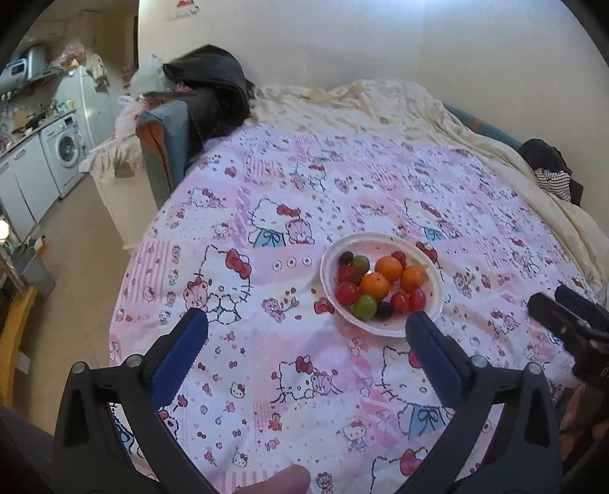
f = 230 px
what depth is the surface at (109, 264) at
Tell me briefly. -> Maybe 78.5cm.
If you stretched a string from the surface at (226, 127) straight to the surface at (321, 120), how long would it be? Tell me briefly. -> Around 45.0cm, point to point.
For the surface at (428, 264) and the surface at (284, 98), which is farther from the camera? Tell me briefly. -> The surface at (284, 98), by depth.
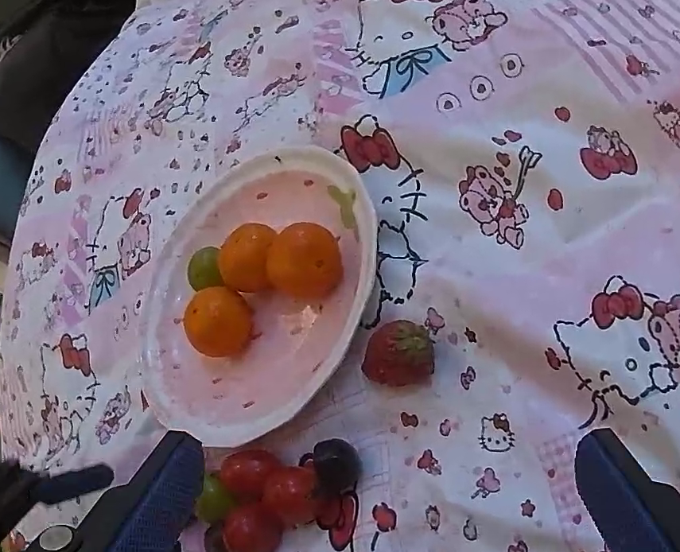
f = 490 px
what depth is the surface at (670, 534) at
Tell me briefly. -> Maybe 6.0cm.
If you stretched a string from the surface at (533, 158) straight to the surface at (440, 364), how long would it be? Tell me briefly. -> Around 11.1cm, point to point.
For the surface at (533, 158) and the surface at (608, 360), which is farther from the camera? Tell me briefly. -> The surface at (533, 158), by depth.
